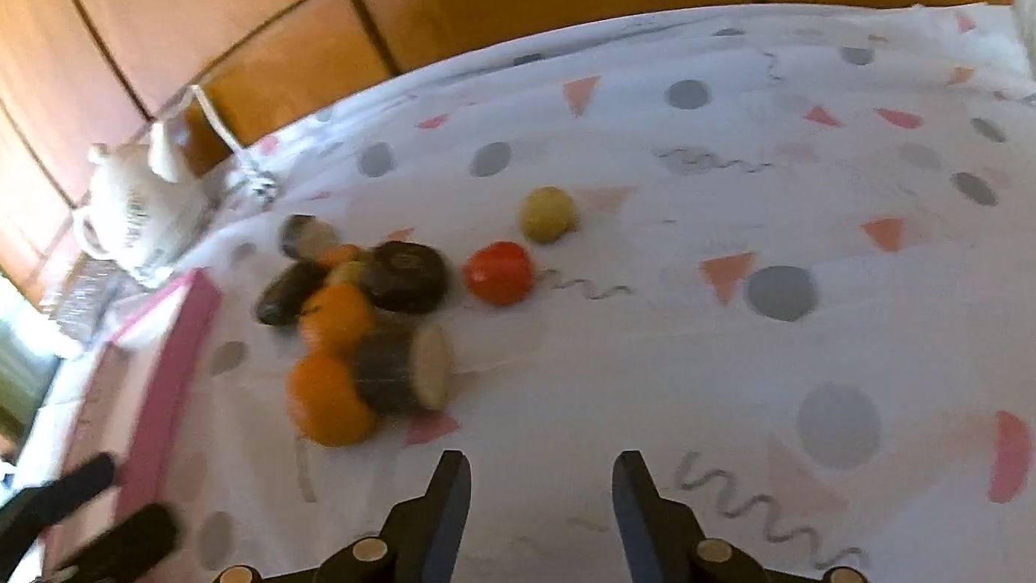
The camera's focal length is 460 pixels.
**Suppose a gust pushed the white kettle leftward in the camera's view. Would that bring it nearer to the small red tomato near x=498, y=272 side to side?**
no

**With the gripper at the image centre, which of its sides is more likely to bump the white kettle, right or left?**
left

